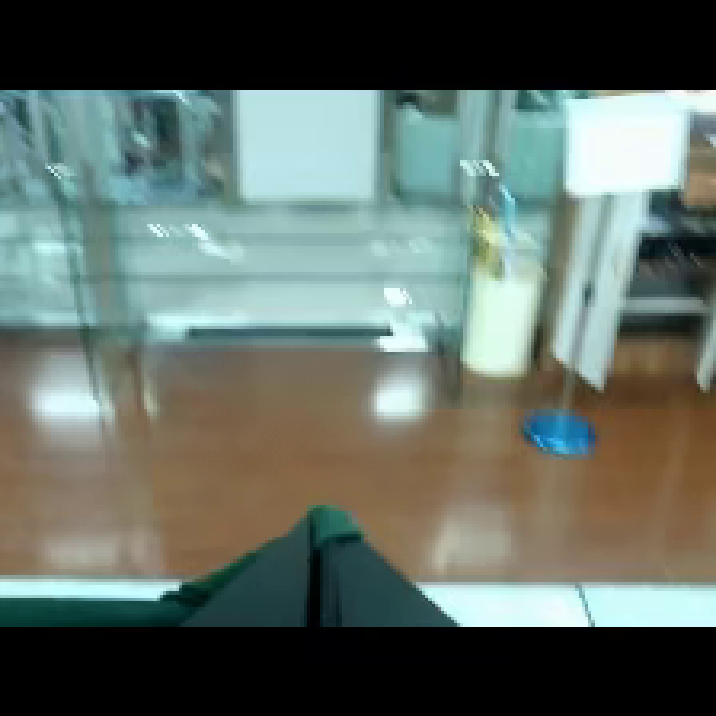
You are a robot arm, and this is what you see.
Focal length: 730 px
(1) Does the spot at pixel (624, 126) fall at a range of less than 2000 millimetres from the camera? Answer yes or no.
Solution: yes
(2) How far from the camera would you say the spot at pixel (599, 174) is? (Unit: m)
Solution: 1.293 metres
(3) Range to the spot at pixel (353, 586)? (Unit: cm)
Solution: 14.9 centimetres
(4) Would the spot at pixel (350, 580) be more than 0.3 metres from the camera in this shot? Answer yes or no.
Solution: no
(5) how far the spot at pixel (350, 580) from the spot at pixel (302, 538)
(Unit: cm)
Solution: 2.7 centimetres
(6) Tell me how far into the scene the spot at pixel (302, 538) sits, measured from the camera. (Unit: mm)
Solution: 177 millimetres
